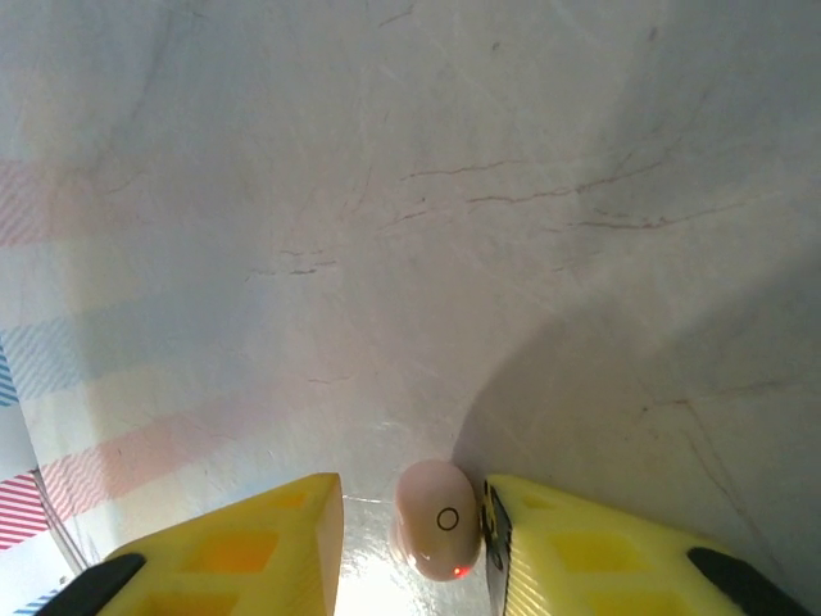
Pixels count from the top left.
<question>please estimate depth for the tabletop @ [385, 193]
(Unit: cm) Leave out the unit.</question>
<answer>9.3</answer>
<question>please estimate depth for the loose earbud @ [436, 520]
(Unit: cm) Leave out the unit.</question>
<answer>8.8</answer>
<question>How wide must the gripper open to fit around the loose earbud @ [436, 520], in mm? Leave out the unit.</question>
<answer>15</answer>
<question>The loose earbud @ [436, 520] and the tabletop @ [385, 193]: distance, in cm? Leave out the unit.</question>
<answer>5.9</answer>
